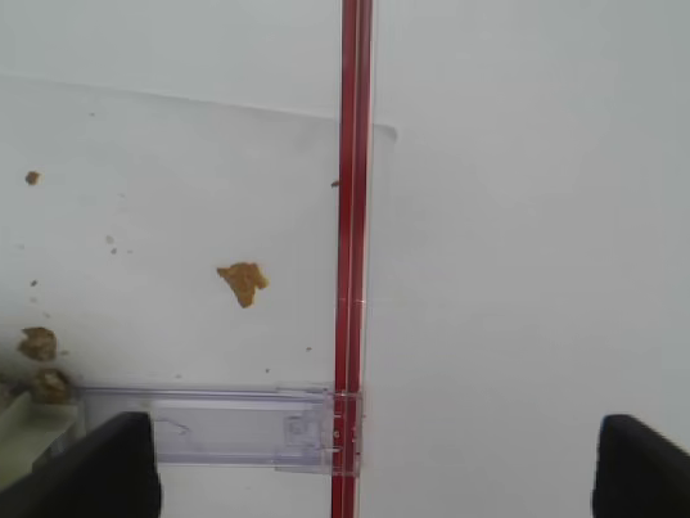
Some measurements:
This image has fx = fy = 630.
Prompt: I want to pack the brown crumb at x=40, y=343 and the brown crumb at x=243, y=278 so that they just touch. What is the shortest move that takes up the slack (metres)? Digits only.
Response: 0.072

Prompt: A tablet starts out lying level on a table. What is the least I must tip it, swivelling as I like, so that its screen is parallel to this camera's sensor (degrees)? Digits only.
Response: 15

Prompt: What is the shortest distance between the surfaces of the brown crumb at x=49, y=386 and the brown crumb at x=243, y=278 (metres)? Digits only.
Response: 0.076

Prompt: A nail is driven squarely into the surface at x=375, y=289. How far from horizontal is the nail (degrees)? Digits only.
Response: 90

